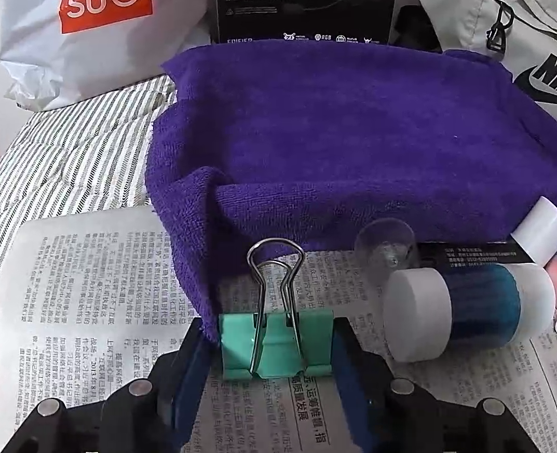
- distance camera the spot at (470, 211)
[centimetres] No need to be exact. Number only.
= 13
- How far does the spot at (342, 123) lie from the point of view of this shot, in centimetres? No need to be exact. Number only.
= 22
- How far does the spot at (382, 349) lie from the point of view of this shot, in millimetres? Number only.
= 118
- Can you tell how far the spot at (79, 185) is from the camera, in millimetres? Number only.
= 186
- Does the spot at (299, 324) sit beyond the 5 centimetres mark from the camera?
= Yes.
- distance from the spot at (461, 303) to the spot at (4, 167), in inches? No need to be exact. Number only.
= 13
